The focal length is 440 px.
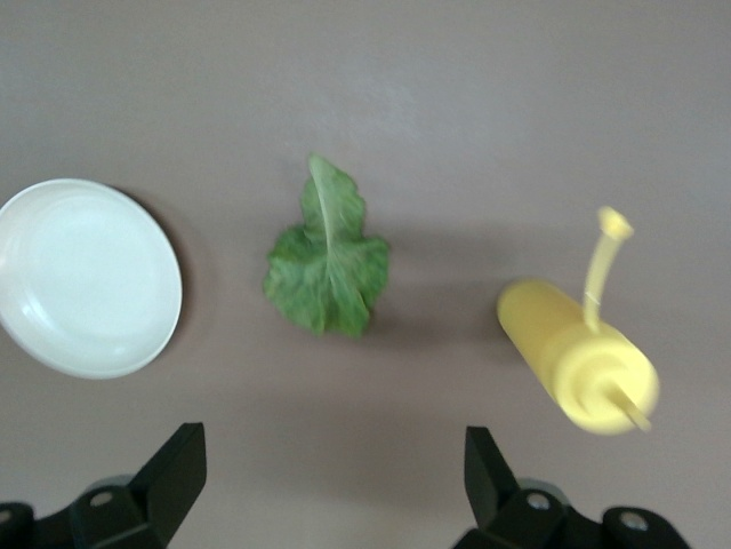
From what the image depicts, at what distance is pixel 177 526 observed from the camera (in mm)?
129

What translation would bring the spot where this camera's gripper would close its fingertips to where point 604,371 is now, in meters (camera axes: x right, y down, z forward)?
(0.159, 0.000, 0.112)

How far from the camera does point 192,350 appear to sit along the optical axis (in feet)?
1.526

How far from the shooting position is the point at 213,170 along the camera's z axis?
0.421m

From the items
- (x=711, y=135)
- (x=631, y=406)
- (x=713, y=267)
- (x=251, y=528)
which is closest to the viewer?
(x=631, y=406)

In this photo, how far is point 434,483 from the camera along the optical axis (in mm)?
484

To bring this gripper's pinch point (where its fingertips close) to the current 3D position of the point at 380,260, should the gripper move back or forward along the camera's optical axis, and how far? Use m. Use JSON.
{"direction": "forward", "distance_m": 0.264}

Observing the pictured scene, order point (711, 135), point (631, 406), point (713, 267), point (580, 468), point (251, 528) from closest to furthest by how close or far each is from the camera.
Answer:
point (631, 406) < point (711, 135) < point (713, 267) < point (580, 468) < point (251, 528)

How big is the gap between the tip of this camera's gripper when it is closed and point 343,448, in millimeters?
343

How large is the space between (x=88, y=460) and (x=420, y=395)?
1.277ft

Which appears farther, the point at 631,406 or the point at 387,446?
the point at 387,446

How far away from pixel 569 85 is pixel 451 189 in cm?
13.4

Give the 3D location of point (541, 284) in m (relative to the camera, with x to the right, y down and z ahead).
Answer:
(0.164, 0.007, 0.417)

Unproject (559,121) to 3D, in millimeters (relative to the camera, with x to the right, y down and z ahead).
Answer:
(170, -138, 392)

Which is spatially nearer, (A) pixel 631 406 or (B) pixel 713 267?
(A) pixel 631 406

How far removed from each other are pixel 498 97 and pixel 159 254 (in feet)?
1.155

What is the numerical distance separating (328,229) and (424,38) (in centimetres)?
18.7

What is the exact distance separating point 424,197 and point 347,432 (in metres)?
0.261

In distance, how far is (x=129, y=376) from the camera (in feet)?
1.564

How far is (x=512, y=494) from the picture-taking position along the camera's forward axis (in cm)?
11.1

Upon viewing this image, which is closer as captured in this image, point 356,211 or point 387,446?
point 356,211

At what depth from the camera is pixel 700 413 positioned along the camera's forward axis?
0.447m

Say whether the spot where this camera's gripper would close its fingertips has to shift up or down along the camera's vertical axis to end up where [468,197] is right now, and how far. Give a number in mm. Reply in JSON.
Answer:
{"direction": "up", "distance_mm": 134}

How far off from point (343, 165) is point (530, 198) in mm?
177

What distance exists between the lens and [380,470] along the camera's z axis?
0.484 meters

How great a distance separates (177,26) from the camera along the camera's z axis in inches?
15.48

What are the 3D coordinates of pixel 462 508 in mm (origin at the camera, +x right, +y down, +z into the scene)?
(104, 258, 489)
